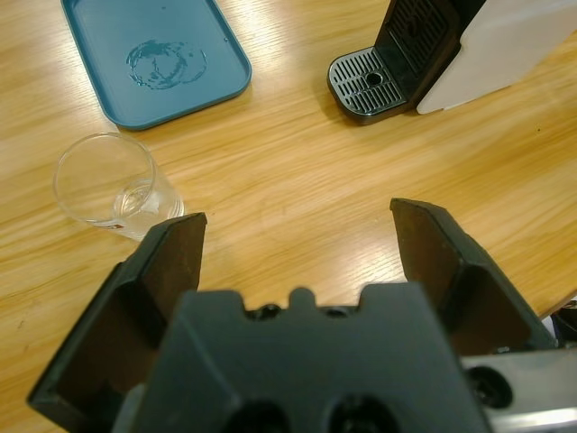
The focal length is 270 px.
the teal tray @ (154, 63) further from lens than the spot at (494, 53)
yes

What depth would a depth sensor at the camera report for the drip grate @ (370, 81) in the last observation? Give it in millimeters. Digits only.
311

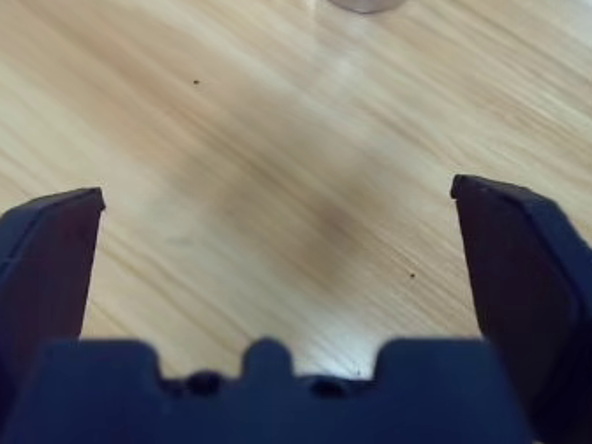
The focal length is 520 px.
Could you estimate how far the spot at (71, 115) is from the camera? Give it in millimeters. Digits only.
289

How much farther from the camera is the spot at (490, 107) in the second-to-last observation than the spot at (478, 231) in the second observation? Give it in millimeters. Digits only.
241

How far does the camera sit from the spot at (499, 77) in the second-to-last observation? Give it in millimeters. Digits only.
320

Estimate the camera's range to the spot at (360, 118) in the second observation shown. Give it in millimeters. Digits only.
292

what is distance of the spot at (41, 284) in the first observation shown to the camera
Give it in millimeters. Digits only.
249

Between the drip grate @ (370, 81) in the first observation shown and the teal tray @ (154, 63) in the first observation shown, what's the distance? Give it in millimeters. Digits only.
252

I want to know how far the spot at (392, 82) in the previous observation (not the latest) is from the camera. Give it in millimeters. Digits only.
311

